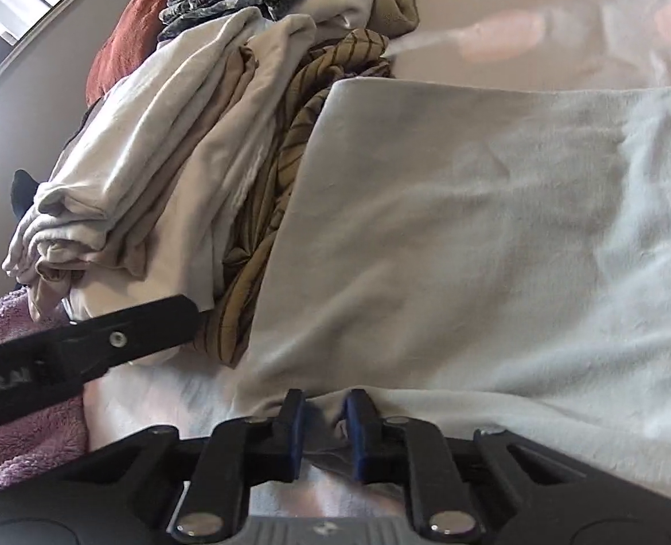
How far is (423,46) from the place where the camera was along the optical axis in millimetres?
307

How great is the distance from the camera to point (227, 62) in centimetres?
27.7

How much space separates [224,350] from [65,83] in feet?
4.987

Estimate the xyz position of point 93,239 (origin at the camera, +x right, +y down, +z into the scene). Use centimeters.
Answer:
(-13.0, -1.9, 20.6)

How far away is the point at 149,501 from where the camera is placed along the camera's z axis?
0.202ft

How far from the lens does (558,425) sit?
10.1cm

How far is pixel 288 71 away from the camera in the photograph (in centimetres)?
27.8

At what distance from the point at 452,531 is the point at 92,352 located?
4.13 inches

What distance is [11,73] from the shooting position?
105.0 cm

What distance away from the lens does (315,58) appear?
296 millimetres

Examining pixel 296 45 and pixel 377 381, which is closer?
pixel 377 381

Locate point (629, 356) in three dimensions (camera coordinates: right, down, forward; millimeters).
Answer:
(81, 22, 97)

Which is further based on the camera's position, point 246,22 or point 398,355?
point 246,22

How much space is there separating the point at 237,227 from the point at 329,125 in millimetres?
99

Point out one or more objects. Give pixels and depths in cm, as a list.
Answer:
- pale blue-grey folded garment (507, 233): 13.8 cm

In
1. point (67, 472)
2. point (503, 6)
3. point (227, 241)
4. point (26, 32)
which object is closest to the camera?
point (67, 472)

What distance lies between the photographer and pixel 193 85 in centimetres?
25.6

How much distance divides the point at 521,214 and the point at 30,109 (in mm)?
1589
